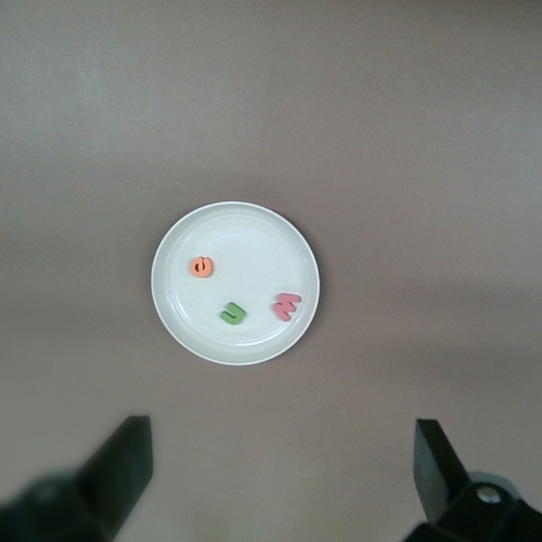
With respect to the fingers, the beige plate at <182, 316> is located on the left.
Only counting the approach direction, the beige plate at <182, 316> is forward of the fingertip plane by three hundred eighty-seven millimetres.
